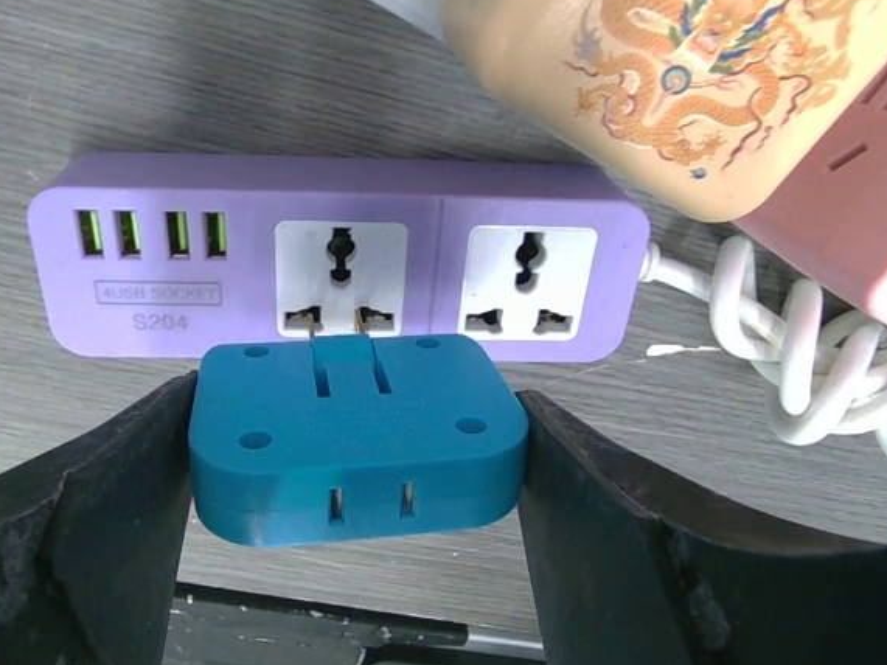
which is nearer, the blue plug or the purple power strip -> the blue plug
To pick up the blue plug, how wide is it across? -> 62 mm
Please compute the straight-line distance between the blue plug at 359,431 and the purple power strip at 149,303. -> 82 mm
